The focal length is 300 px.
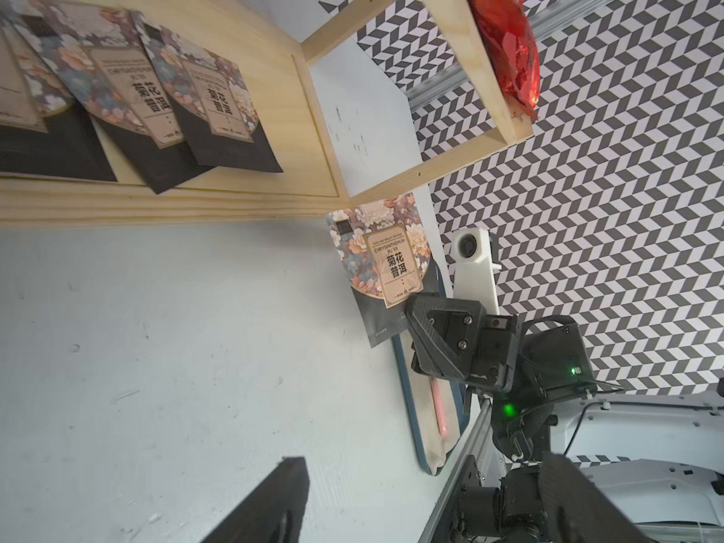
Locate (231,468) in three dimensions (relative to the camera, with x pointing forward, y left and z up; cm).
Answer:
(22.1, 9.0, -13.0)

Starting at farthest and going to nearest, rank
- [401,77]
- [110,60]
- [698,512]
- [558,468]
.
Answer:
[401,77] > [698,512] > [110,60] > [558,468]

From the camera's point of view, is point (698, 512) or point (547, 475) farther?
point (698, 512)

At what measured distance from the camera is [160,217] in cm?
22.0

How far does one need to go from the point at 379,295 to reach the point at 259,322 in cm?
11.3

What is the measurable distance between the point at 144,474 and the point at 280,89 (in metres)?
0.322

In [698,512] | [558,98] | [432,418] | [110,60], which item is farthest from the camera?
[558,98]

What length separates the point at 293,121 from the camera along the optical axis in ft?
1.111

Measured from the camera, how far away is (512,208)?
660mm

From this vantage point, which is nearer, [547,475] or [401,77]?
[547,475]

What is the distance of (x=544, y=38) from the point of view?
614 millimetres

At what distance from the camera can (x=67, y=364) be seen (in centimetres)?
17.6

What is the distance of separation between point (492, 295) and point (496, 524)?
1.148ft

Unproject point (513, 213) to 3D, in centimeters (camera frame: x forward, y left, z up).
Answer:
(65.9, -35.1, 12.4)

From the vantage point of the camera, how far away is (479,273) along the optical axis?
283 mm

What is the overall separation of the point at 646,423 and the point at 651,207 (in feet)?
1.475

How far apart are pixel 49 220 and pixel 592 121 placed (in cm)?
78.1

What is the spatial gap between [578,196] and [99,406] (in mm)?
750

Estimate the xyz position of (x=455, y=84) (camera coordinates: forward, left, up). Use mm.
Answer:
(704, -225, 407)

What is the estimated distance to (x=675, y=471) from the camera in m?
0.273

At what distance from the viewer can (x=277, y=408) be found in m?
0.261

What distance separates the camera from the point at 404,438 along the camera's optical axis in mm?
395

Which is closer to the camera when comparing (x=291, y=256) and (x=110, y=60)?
(x=110, y=60)
